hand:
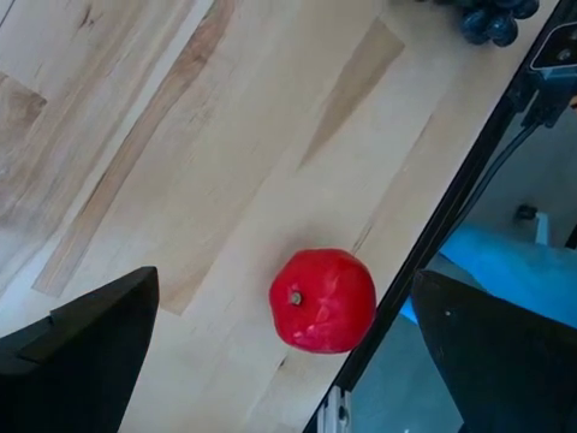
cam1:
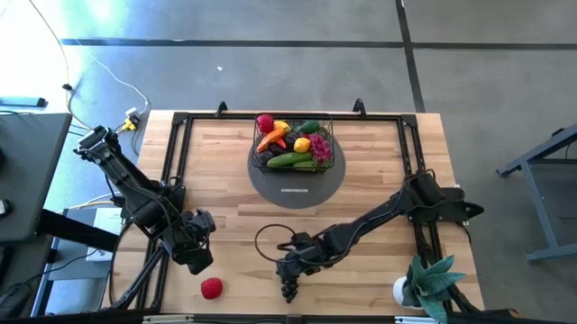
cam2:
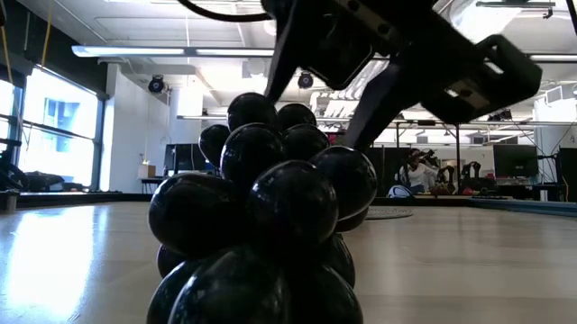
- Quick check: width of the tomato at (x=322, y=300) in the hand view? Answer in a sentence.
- It measures about 65 millimeters.
